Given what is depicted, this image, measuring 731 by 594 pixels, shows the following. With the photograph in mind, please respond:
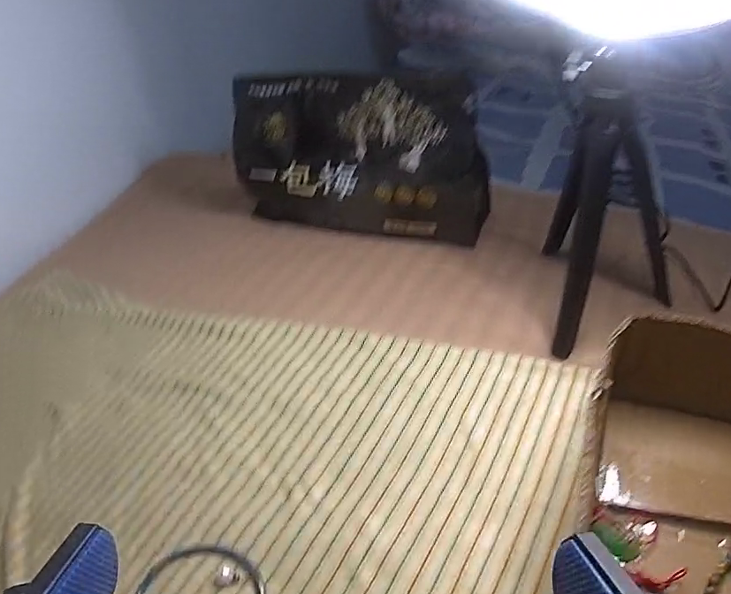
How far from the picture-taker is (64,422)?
13.21 inches

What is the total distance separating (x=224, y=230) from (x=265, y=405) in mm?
258

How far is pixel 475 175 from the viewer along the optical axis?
43.9 centimetres

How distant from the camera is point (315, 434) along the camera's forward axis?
314 mm

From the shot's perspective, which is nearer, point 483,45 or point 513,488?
point 513,488

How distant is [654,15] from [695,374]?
20.8 cm

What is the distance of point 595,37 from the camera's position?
29.6cm

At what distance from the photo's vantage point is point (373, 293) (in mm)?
427

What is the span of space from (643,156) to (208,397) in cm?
34.0

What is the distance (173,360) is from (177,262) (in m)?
0.149

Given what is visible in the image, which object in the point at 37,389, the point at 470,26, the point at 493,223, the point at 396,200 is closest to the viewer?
the point at 37,389

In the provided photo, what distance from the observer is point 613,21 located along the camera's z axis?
266mm

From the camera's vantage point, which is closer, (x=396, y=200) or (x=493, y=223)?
(x=396, y=200)

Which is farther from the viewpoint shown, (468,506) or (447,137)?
(447,137)

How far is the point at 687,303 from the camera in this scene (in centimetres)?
38.9

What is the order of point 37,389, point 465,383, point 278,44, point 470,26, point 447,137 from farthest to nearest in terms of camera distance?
point 470,26, point 278,44, point 447,137, point 37,389, point 465,383

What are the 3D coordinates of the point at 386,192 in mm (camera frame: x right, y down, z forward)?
(19, -91, 468)

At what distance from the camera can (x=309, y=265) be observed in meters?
0.471

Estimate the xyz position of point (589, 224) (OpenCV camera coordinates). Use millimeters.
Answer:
(147, -50, 336)

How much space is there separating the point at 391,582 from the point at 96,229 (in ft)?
1.754

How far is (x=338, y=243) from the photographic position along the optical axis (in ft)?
1.636

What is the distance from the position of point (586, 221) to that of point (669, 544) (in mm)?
205

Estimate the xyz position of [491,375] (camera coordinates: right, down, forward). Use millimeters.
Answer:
(81, 48, 337)
